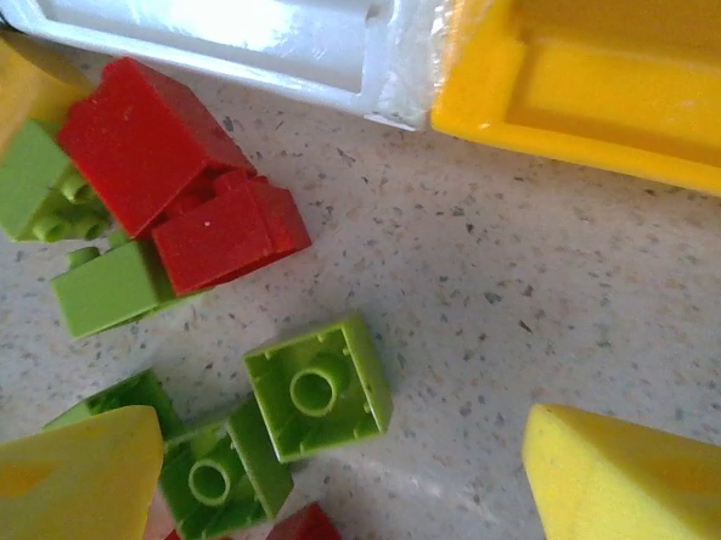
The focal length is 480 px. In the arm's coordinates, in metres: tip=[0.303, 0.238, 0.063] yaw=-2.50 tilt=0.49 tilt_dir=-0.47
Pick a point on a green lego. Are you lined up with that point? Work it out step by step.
Green lego: at (320, 384)
Where the gripper would land: (369, 380)
Error right in the picture: about -0.015 m
Error up in the picture: about -0.004 m
Picture right, in the arm's axes = (cos(yaw), sin(yaw)) = (cos(-2.50), sin(-2.50)) = (-0.801, -0.598)
Picture up, in the arm's axes = (-sin(yaw), cos(yaw)) = (0.598, -0.801)
Move = error right * picture right + error up * picture up = -0.015 * (-0.801, -0.598) + (-0.004) * (0.598, -0.801) = (0.010, 0.012) m
New position = tip + move = (0.303, 0.238) + (0.010, 0.012) = (0.313, 0.250) m
Length of the move = sqrt(0.010^2 + 0.012^2) = 0.016 m
Lined up (within 0.02 m)? 0.016 < 0.02, so yes
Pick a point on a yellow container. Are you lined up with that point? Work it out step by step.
Yellow container: at (584, 60)
Where the gripper would land: (369, 380)
Error right in the picture: about 0.045 m
Error up in the picture: about 0.070 m
Picture right, in the arm's axes = (cos(yaw), sin(yaw)) = (cos(-2.50), sin(-2.50)) = (-0.801, -0.598)
Picture up, in the arm's axes = (-sin(yaw), cos(yaw)) = (0.598, -0.801)
Move = error right * picture right + error up * picture up = 0.045 * (-0.801, -0.598) + 0.070 * (0.598, -0.801) = (0.006, -0.083) m
New position = tip + move = (0.303, 0.238) + (0.006, -0.083) = (0.309, 0.155) m
Length of the move = sqrt(0.006^2 + (-0.083)^2) = 0.083 m
Lined up (within 0.02 m)? 0.083 >= 0.02, so no
